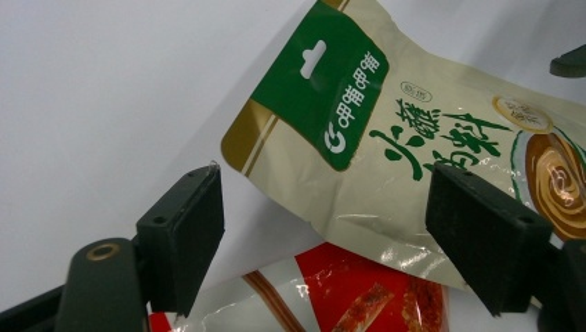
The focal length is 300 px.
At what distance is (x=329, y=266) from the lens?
12.0 centimetres

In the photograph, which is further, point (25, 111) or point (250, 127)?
point (25, 111)

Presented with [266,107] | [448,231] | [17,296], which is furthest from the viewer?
[17,296]

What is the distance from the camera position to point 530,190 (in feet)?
0.395

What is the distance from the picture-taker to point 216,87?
0.167 metres

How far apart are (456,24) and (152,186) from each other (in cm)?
19.5

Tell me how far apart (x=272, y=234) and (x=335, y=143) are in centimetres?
5.2

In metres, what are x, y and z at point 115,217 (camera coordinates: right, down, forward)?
(-0.086, 0.025, 0.143)

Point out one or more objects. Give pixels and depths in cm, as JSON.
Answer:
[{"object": "red packet", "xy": [360, 291], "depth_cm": 11.4}]

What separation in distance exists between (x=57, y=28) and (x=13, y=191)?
0.339ft

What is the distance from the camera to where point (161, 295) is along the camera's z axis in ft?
0.217

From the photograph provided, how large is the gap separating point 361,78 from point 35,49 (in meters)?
0.192

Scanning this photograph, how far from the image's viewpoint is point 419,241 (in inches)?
4.43

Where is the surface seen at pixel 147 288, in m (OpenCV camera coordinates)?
(-0.032, 0.027, 0.066)

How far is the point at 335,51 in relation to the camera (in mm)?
135

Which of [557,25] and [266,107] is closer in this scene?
[266,107]

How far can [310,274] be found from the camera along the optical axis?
0.120 metres

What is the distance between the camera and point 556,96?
162 mm
